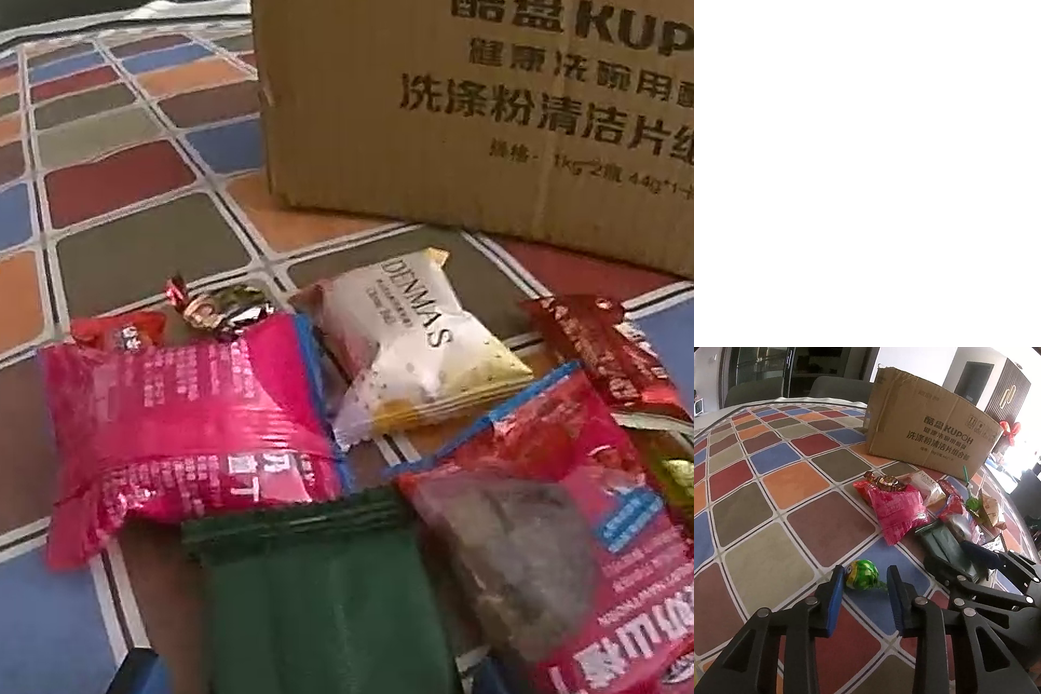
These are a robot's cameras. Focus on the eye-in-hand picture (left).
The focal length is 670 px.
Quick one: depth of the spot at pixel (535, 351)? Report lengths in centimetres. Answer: 19 cm
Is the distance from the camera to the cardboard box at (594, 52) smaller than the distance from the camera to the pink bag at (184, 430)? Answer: no
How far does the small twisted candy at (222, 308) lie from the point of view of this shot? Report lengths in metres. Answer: 0.18 m
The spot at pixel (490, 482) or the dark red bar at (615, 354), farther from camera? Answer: the dark red bar at (615, 354)
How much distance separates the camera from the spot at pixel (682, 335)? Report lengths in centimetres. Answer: 20 cm
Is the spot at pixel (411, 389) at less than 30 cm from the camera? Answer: yes
